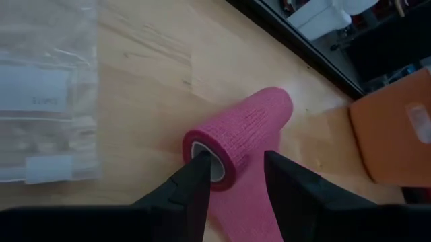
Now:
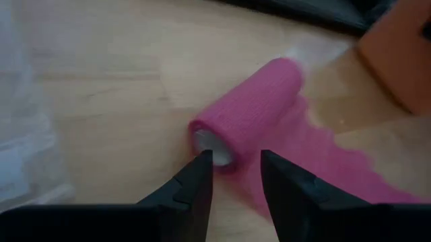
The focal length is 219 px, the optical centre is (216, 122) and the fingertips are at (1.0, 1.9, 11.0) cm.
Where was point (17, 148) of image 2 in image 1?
[68, 72]
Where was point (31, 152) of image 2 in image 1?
[77, 81]
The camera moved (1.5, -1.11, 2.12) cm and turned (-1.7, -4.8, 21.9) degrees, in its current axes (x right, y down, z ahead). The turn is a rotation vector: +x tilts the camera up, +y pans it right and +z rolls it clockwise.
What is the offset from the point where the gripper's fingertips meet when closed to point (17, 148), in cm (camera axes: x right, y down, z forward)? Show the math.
In image 1: (68, 72)
Lens distortion: small
Without the rotation = (68, 72) rotated by (1.7, 4.8, -21.9) degrees = (84, 121)
Parallax in x = 84 - 17 = 67 px
Pixels from centre = 84 - 216 = -132 px
Depth = (focal length * move right - pixels from centre * move ahead) / parallax = (219 * 1.5 - (-132) * 2.12) / 67 = (328.5 - (-279.84)) / 67 = 608.34 / 67 = 9.1 cm
Right of the camera ≈ -8.4 cm
Down from the camera ≈ 1.1 cm
From the fingertips = (right, down, depth) - fingertips = (-8.4, 1.1, 9.1) - (1.0, 1.9, 11.0) = (-9.4, -0.8, -1.9) cm
Between the fingers? no
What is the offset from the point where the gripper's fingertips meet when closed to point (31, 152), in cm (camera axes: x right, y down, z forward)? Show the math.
In image 1: (77, 81)
Lens distortion: small
Without the rotation = (77, 81) rotated by (1.7, 4.8, -21.9) degrees = (95, 126)
Parallax in x = 95 - 31 = 64 px
Pixels from centre = 95 - 216 = -121 px
Depth = (focal length * move right - pixels from centre * move ahead) / parallax = (219 * 1.5 - (-121) * 2.12) / 64 = (328.5 - (-256.52)) / 64 = 585.02 / 64 = 9.1 cm
Right of the camera = (x - centre x) * depth / focal length = (31 - 216) * 9.1 / 219 = -7.7 cm
Down from the camera = (y - centre y) * depth / focal length = (152 - 122) * 9.1 / 219 = 1.2 cm
From the fingertips = (right, down, depth) - fingertips = (-7.7, 1.2, 9.1) - (1.0, 1.9, 11.0) = (-8.7, -0.7, -1.9) cm
Between the fingers? no
